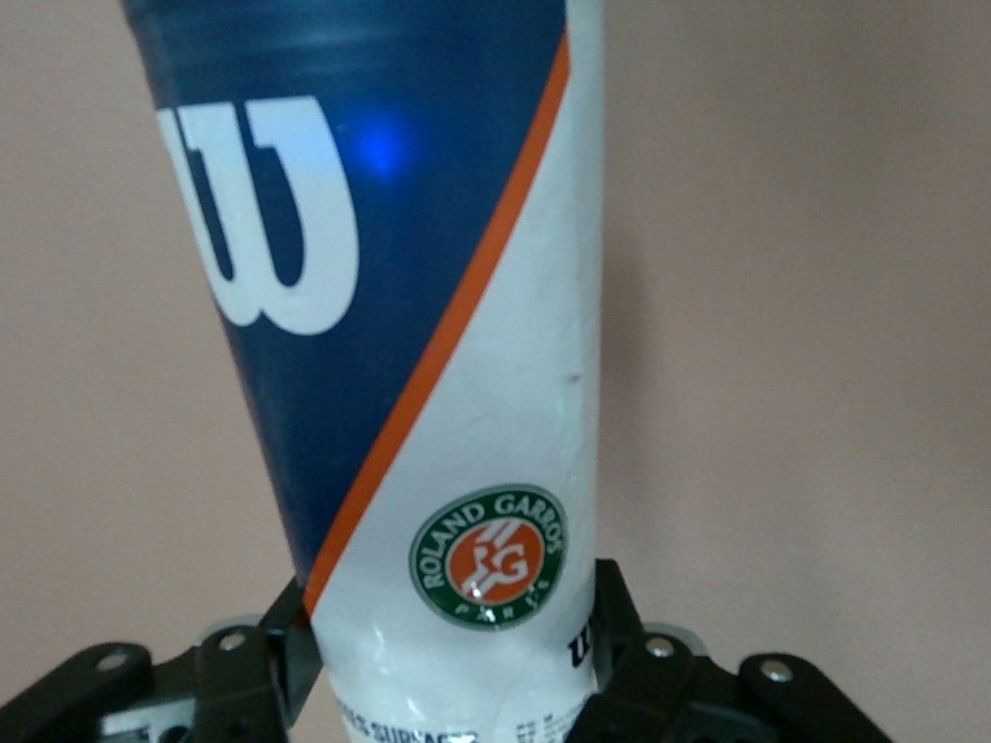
Input: Where is the can at (387, 163) relative to my fingertips, in my own frame? Roughly is fine.
Output: 0 cm to the left, 10 cm up, 9 cm back
